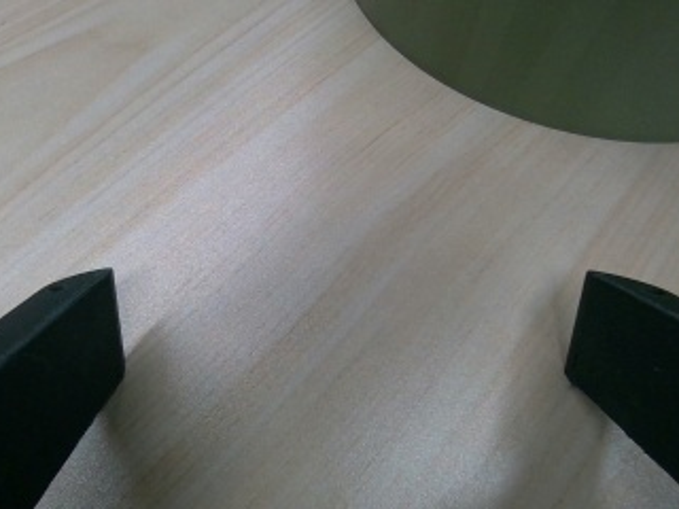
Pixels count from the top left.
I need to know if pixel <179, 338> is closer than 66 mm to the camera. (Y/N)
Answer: N.
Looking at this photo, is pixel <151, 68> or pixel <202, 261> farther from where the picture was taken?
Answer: Pixel <151, 68>.
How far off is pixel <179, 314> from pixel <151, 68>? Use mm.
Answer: Approximately 79 mm.
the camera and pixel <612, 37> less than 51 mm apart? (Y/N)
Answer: N.
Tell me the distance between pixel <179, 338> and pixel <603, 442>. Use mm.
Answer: Approximately 89 mm.
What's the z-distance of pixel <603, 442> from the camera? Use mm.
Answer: Approximately 95 mm.
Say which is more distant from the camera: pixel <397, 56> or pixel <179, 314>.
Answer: Pixel <397, 56>.
